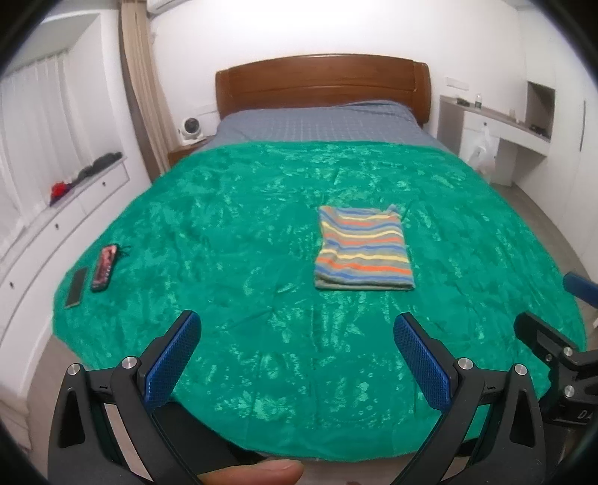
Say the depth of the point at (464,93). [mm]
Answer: It's 1272 millimetres away.
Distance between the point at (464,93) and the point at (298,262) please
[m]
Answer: Approximately 2.211 metres.
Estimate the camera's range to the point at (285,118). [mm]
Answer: Around 1407 millimetres.
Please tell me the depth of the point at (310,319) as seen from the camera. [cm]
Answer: 35.1 centimetres.
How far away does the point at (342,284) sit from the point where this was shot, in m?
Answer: Roughly 0.387 metres from the viewpoint.
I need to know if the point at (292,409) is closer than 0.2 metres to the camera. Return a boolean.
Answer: False
